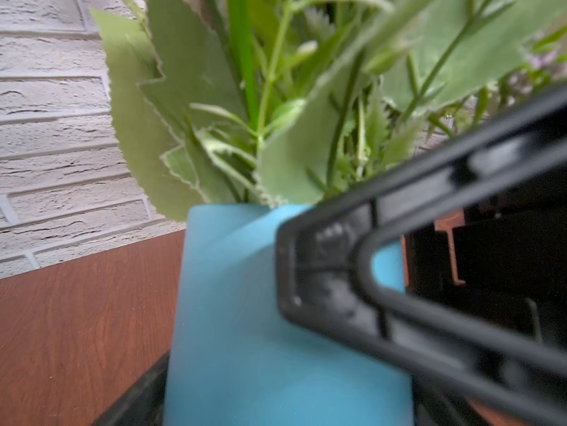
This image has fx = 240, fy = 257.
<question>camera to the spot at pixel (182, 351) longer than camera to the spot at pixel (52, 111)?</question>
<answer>no</answer>
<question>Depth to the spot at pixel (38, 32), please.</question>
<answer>That's 31.5 cm.</answer>
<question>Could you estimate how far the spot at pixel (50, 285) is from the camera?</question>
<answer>The depth is 34.5 cm.</answer>
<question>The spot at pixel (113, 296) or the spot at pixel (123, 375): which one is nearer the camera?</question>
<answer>The closer one is the spot at pixel (123, 375).</answer>
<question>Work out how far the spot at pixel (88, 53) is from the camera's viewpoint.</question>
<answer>It's roughly 34.2 cm from the lens.</answer>
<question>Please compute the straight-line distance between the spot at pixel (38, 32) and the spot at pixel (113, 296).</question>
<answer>32.9 cm or so.</answer>
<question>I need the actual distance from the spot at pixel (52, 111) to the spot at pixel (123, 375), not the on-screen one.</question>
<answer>Straight line: 34.7 cm.</answer>
